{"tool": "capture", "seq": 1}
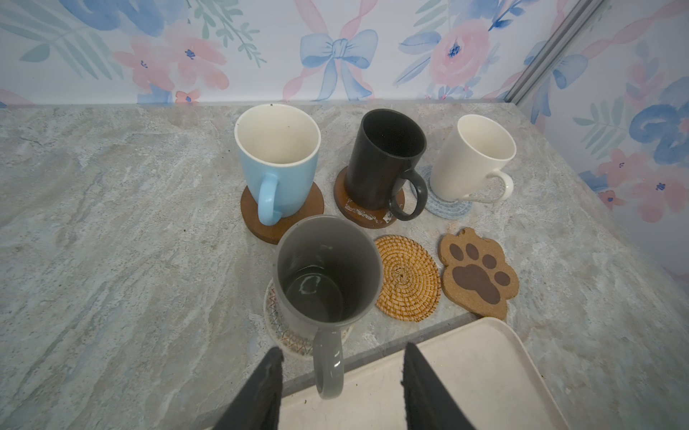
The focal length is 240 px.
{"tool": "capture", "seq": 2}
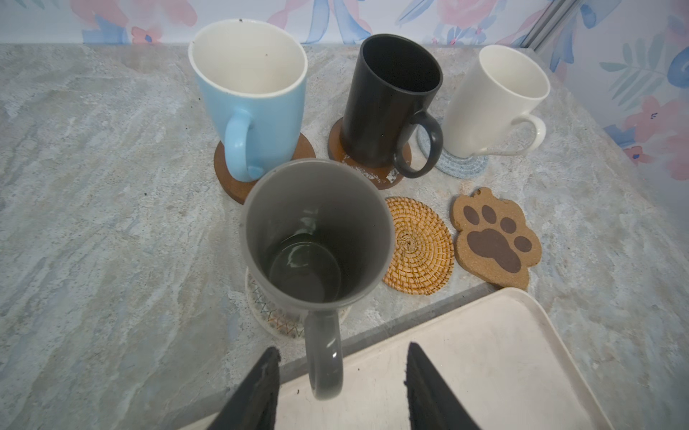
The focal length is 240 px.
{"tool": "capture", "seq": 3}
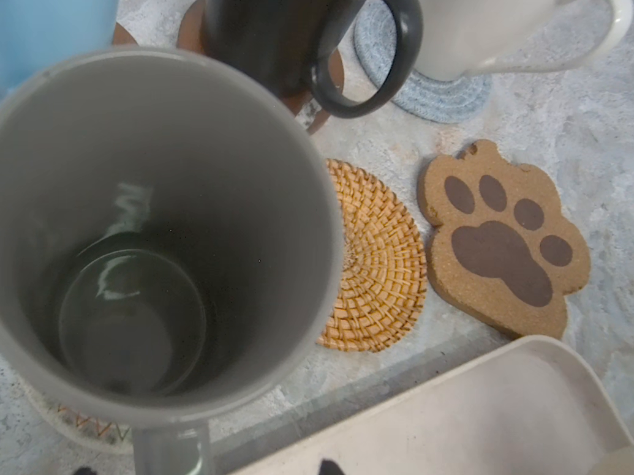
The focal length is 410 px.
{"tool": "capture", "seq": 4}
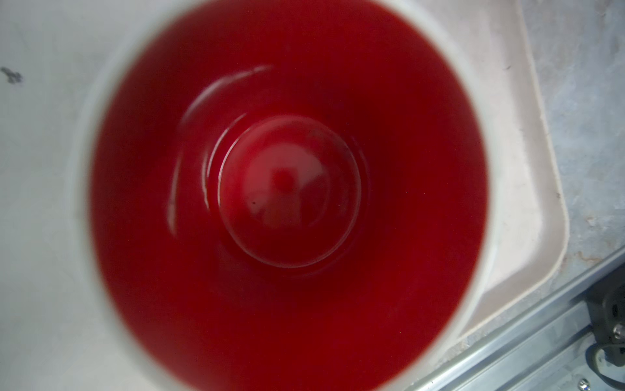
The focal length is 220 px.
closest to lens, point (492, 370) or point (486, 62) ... Point (486, 62).
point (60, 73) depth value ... 101 mm.
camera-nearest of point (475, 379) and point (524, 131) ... Point (524, 131).
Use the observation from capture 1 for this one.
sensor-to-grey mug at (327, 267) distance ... 265 mm.
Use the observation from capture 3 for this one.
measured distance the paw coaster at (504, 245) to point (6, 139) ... 280 mm.
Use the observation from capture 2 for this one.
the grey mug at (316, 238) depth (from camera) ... 226 mm.
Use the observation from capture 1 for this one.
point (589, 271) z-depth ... 383 mm.
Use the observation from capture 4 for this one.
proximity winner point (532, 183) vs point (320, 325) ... Point (320, 325).
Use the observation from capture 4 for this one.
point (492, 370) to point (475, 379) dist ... 15 mm.
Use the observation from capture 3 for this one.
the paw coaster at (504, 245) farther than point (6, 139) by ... 221 mm.
